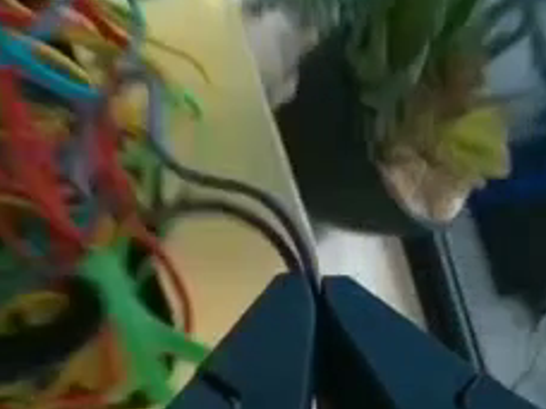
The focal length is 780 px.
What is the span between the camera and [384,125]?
304mm

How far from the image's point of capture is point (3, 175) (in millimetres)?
190

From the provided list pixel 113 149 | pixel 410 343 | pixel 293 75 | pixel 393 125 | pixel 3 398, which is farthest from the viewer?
pixel 293 75

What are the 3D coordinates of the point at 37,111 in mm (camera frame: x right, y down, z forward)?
(-61, -24, 200)

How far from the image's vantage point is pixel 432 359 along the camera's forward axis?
8.0cm

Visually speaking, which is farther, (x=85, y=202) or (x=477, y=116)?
(x=477, y=116)

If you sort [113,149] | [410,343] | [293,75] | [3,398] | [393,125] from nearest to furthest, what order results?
1. [410,343]
2. [3,398]
3. [113,149]
4. [393,125]
5. [293,75]

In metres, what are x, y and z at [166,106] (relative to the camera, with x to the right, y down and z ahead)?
(-0.032, -0.030, 0.233)

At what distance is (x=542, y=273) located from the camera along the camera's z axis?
2610 mm

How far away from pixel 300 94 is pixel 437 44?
0.201 feet

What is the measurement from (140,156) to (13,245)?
0.046 meters

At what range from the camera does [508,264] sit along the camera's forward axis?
2666 mm

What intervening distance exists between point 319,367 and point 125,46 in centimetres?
16.1

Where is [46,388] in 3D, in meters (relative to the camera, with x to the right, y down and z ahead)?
(-0.058, 0.047, 0.200)

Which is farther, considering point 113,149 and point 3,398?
point 113,149

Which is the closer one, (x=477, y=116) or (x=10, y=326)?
(x=10, y=326)

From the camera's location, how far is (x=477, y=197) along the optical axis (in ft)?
8.840

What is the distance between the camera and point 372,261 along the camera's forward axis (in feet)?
1.298

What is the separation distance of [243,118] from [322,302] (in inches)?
5.83

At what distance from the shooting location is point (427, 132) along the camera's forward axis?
0.981ft

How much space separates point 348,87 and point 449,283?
16.0cm

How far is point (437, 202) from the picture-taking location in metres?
0.331

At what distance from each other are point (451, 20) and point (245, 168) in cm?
11.1
